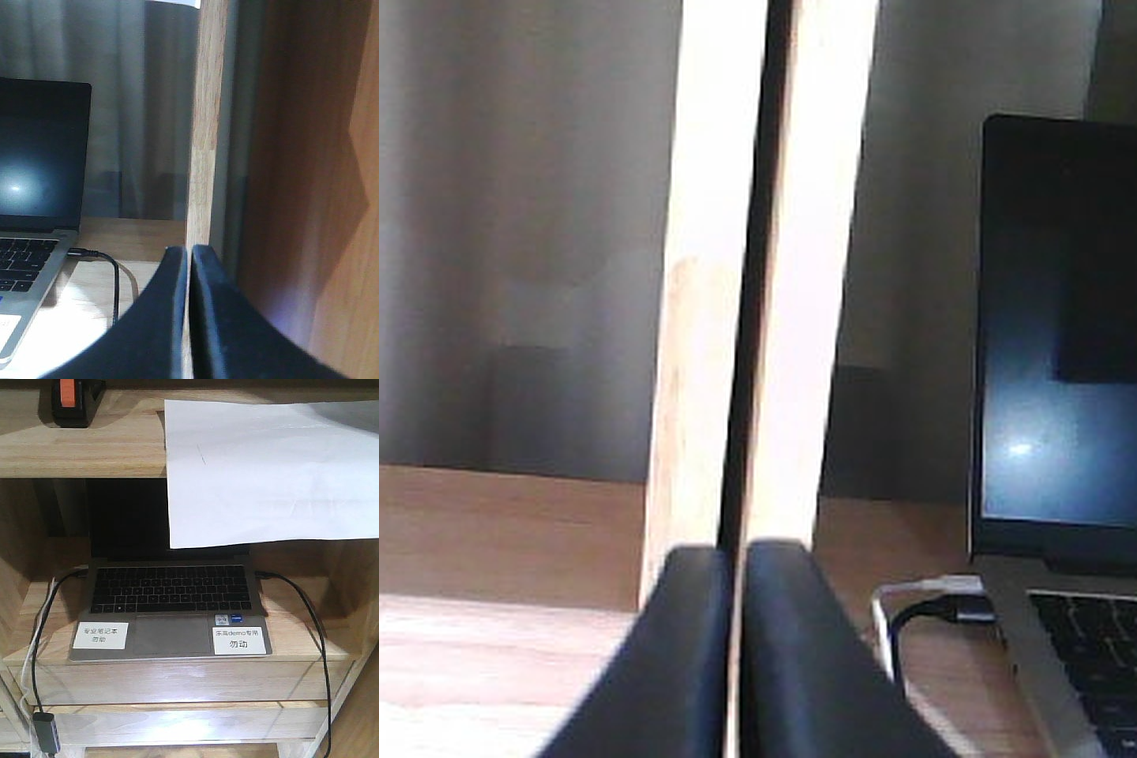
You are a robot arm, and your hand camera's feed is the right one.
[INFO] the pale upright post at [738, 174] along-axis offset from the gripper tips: 160 millimeters
